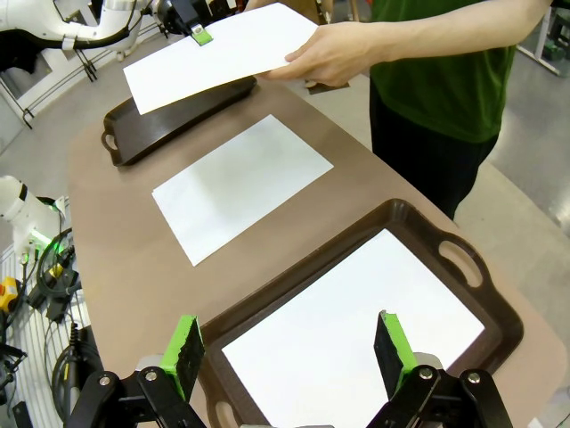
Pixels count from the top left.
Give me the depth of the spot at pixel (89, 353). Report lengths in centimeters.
59.0 centimeters
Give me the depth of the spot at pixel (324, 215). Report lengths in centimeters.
51.0 centimeters
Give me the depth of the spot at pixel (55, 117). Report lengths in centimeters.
311.9 centimeters
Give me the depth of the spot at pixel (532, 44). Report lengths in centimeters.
212.7 centimeters
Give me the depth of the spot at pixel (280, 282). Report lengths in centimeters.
43.8 centimeters
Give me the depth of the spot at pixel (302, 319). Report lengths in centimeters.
42.2 centimeters
